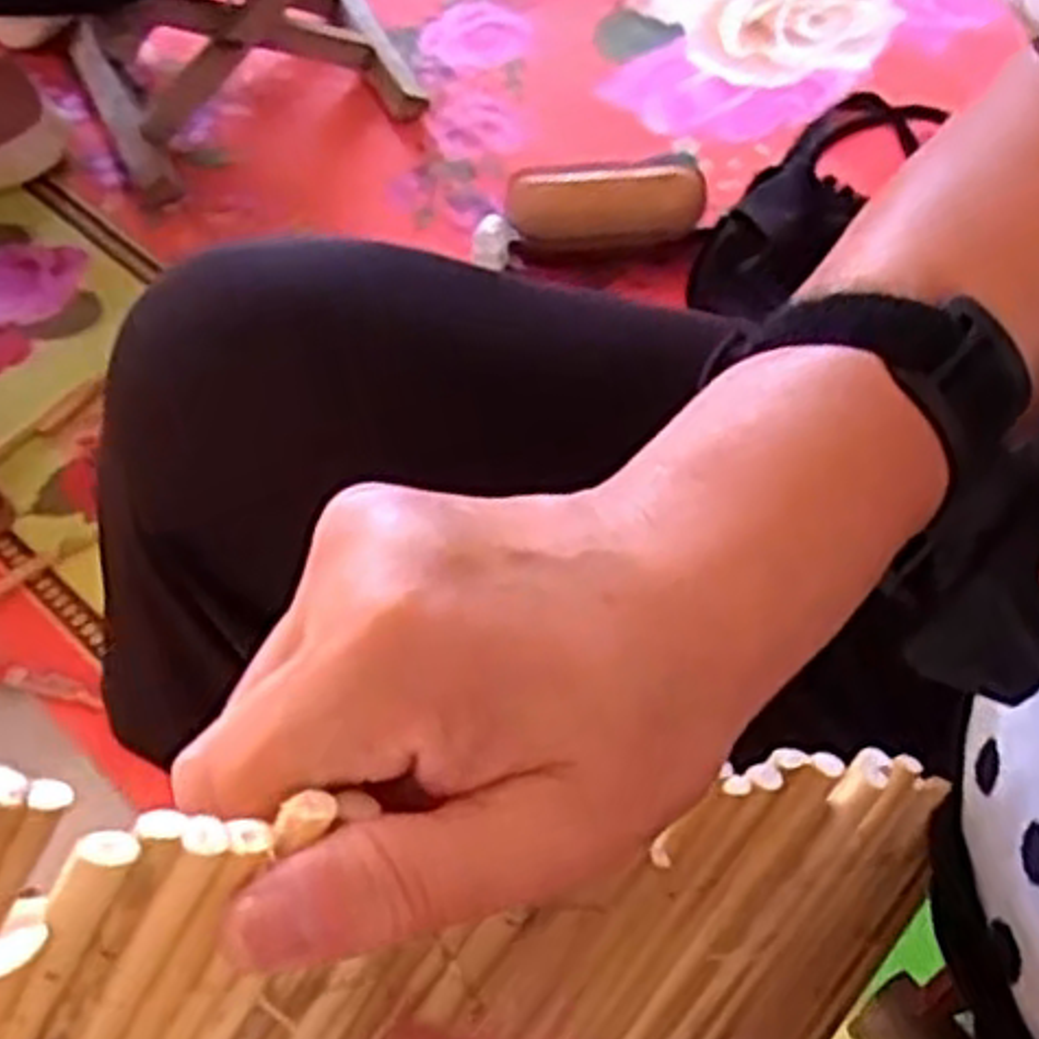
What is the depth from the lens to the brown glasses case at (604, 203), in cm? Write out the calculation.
Opposite edges: (503, 218), (707, 194)
Physical size across the view ≈ 15.9 cm
Size in pixels = √((707 − 503)² + (218 − 194)²) = 205 px
Focal length ≈ 1340 px
Depth = focal length × physical size ÷ size in pixels = 1340 × 15.9 ÷ 205 = 103.9 cm
